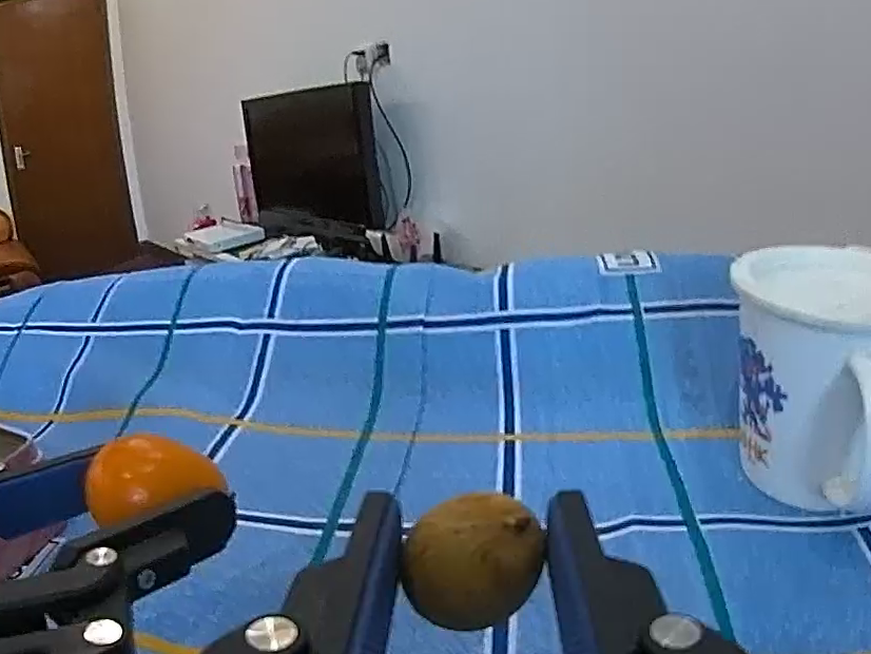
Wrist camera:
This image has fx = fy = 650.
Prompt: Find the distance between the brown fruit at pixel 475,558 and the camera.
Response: 11.3 centimeters

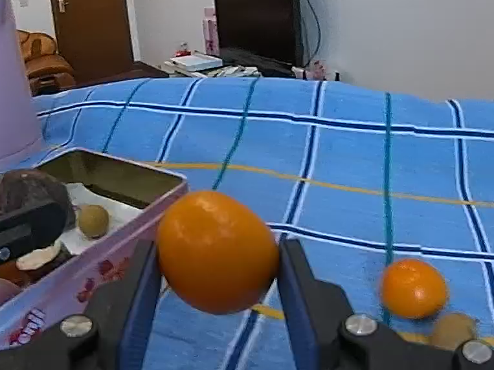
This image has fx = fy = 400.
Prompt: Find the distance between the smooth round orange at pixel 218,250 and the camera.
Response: 10.4 centimeters

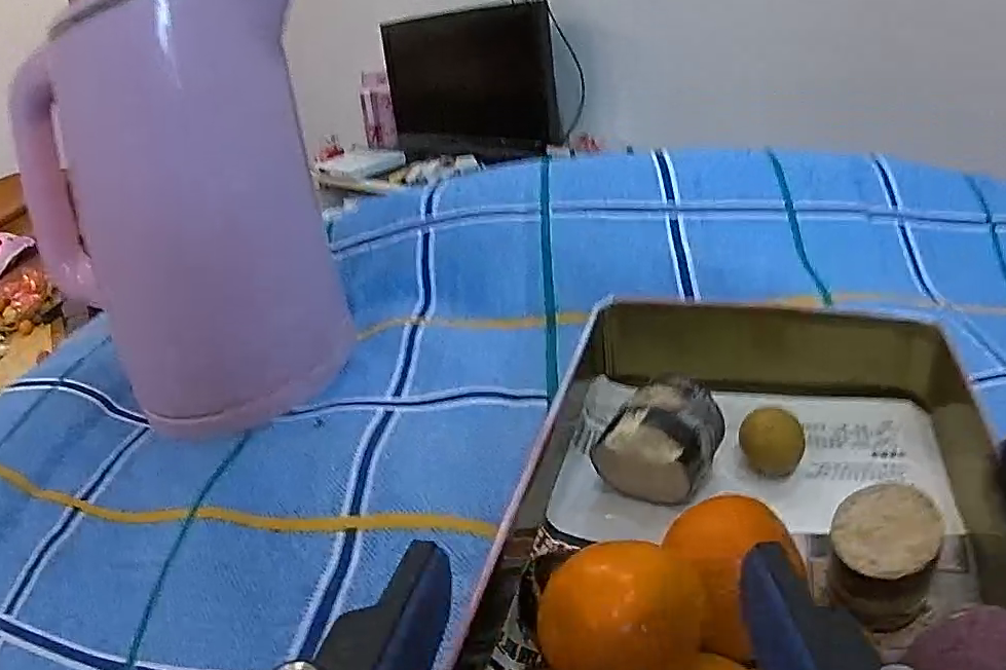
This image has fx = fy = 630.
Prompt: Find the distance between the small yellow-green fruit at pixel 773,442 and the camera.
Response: 22.8 centimeters

